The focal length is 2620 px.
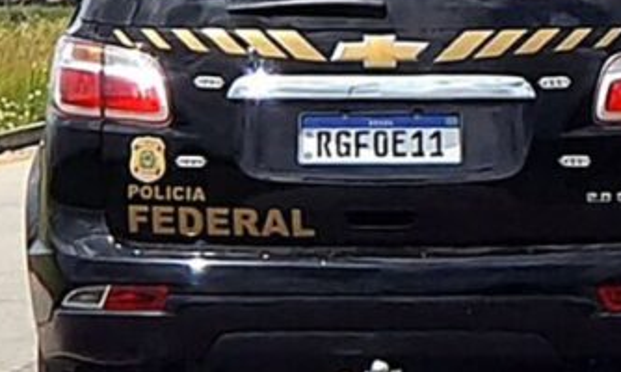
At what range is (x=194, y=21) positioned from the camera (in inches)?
263

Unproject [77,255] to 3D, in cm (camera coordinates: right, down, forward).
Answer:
(-59, 18, 668)

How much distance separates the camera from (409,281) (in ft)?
21.4

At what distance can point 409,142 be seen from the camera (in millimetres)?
6531

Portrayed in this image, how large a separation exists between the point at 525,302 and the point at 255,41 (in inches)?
37.0

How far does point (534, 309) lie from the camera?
256 inches

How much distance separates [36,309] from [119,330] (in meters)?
0.34

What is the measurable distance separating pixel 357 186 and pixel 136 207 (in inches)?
22.6

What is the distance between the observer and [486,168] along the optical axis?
6.51 meters

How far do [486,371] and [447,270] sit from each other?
0.34 m

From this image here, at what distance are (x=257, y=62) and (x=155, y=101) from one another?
0.28 m

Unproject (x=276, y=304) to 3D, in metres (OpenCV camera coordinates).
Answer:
(-0.09, 0.29, 6.53)

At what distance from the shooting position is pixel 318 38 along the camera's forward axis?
6.59 m

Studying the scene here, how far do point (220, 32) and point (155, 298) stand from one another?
0.69 meters

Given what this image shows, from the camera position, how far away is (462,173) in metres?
6.51

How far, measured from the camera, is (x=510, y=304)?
650 cm

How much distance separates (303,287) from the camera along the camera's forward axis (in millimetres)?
6519

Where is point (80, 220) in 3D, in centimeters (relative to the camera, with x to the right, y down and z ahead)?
(-59, 9, 672)
